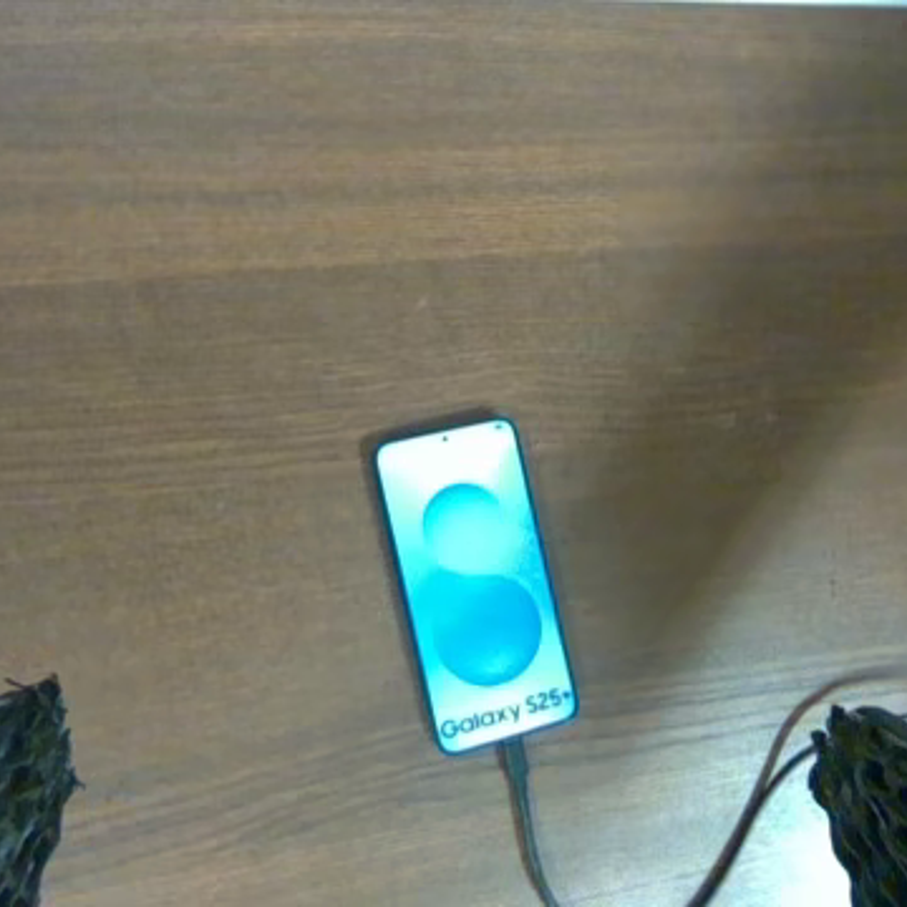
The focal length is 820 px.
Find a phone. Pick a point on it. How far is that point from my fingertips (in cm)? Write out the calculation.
Where the fingertips would meet: at (452, 746), depth ≈ 9.5 cm
Phone: at (449, 469), depth ≈ 41.3 cm
Forward = object depth − fingertip depth = 41.3 − 9.5 = 31.8 cm
Right of the fingertips ≈ -0.5 cm
Down from the fingertips ≈ -2.7 cm
Total distance = √(forward² + right² + down²) = √(31.8² + (-0.5)² + (-2.7)²) = 31.9 cm
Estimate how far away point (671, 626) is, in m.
0.444
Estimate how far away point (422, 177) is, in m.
0.435
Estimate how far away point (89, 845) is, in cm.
36.9
